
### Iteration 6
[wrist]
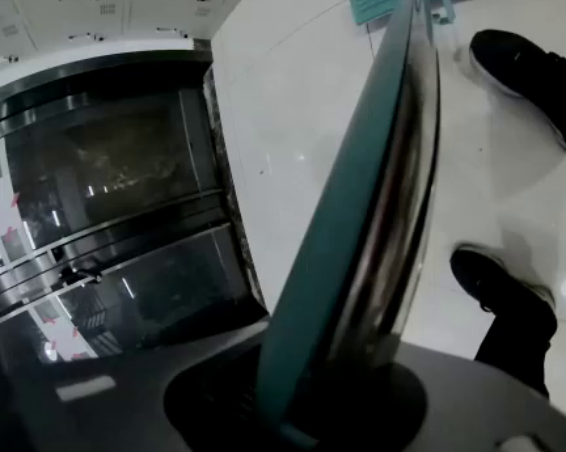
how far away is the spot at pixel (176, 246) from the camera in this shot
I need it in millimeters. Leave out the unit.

1057


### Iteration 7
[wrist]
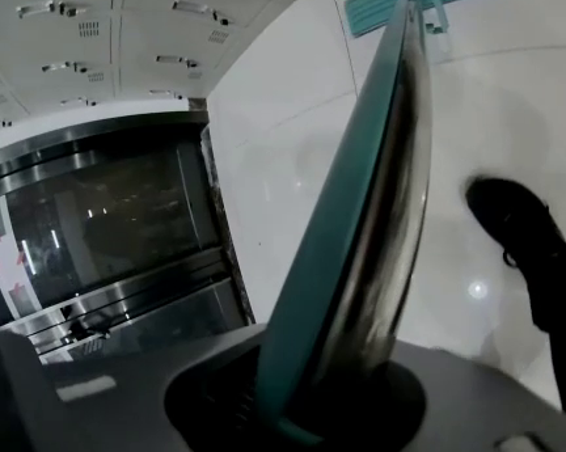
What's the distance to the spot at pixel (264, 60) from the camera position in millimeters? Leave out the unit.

584

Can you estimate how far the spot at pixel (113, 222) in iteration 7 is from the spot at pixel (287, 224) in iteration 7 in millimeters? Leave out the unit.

938

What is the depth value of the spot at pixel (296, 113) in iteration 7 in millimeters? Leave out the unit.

542

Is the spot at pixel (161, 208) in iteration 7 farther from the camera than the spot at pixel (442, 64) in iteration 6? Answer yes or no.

Yes

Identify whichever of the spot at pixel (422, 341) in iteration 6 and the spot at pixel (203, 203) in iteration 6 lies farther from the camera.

spot at pixel (203, 203) in iteration 6

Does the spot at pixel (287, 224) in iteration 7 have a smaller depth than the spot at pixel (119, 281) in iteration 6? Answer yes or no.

Yes

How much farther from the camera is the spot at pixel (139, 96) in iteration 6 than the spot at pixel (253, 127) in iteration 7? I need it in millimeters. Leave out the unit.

126

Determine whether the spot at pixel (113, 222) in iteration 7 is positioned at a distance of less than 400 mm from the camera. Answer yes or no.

No

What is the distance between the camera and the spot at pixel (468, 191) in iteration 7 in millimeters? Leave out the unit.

276

